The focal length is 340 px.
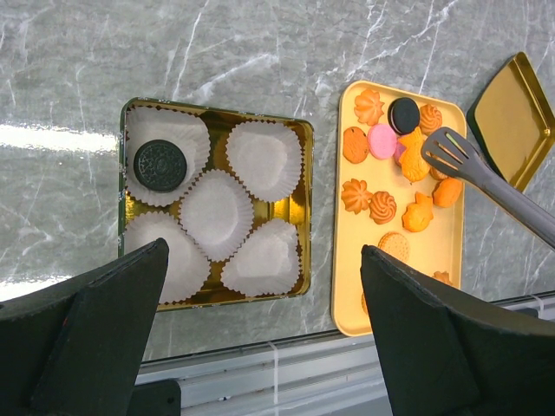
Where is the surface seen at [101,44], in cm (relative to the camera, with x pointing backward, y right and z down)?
(-29.4, -15.2, -14.5)

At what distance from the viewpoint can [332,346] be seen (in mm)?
407

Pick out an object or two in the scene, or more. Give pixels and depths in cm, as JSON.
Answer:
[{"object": "yellow tray", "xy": [442, 243], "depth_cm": 48.3}, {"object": "cookies", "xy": [381, 207], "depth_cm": 42.1}]

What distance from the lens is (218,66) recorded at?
0.339m

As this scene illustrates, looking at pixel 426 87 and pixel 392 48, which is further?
pixel 426 87

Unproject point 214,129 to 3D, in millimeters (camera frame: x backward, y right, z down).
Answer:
(-317, -58, -75)

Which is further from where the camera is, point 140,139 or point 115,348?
point 140,139

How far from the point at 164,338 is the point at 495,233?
52.0 cm

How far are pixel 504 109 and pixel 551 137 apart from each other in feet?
0.431

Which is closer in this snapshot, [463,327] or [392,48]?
[463,327]

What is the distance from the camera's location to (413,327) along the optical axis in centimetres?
9.3

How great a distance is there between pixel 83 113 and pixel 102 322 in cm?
25.4

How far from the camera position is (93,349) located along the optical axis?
9.0 centimetres

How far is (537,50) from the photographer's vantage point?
1.923 feet

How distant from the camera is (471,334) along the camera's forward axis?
0.217ft

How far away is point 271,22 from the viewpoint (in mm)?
364

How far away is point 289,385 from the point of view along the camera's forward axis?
1.252 feet

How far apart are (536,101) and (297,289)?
55.3cm
